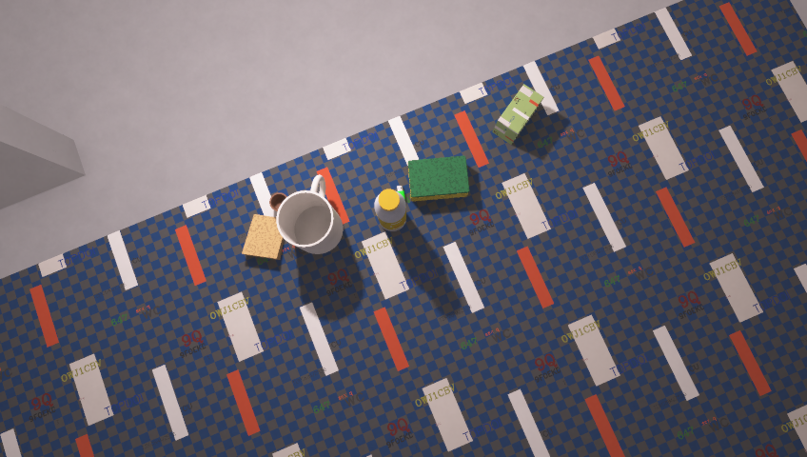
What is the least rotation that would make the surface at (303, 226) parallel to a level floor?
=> approximately 0°
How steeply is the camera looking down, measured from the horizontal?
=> approximately 81°
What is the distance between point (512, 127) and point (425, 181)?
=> approximately 16.6 centimetres
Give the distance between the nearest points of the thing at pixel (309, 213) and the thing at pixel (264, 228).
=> approximately 1.2 centimetres
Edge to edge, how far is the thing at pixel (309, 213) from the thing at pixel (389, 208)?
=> approximately 6.2 centimetres
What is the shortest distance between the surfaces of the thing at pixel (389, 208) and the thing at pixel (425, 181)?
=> approximately 1.9 centimetres
